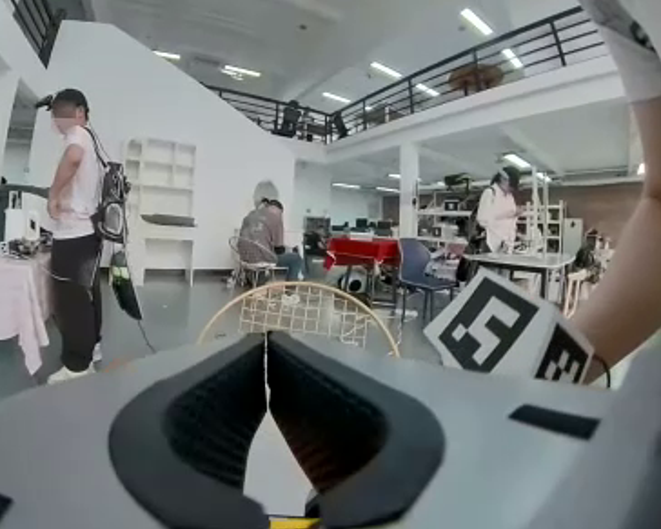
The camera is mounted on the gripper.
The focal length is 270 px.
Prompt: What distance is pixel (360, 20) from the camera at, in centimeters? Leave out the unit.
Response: 502.9

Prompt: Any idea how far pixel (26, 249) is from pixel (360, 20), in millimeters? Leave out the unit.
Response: 7468

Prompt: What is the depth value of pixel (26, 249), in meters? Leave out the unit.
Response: 0.797

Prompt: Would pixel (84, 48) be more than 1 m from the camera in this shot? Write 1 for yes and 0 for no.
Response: 1

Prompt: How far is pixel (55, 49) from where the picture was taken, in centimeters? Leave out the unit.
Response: 172.5

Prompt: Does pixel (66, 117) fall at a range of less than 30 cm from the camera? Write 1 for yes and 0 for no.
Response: 0

